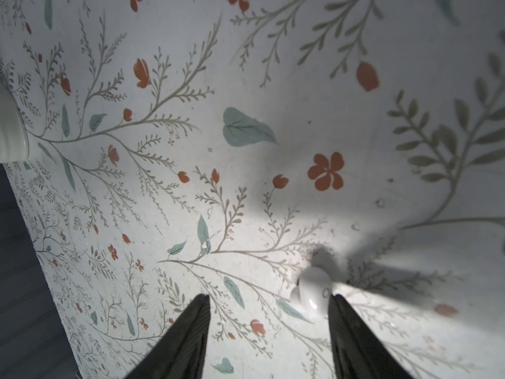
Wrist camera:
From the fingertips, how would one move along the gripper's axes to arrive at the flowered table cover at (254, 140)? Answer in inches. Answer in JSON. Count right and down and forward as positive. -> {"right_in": -0.4, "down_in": -2.3, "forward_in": 1.7}
